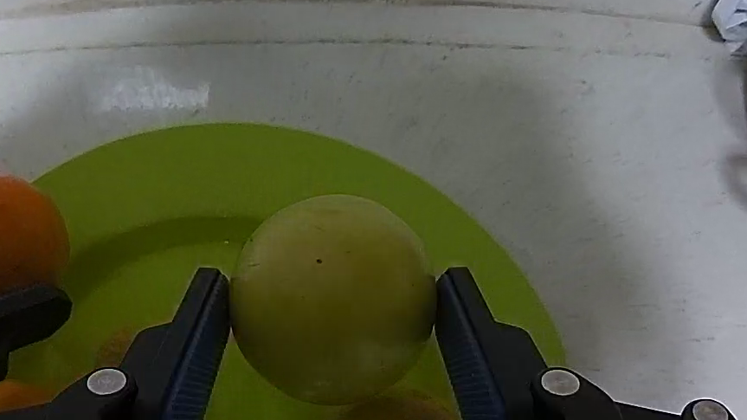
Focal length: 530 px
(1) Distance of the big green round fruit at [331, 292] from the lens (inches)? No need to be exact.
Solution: about 4 in
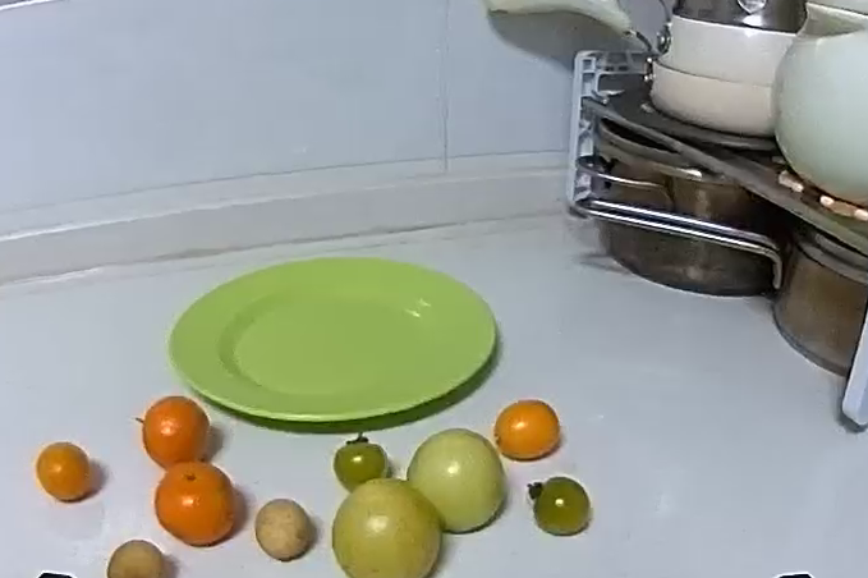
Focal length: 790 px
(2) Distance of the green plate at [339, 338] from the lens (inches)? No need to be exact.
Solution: about 22 in
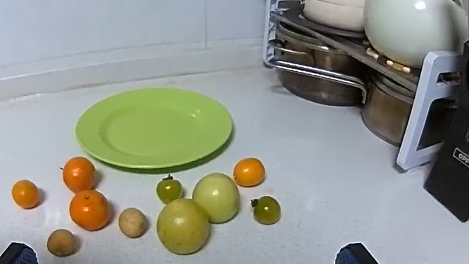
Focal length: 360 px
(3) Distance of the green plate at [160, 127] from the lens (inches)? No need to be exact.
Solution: about 21 in
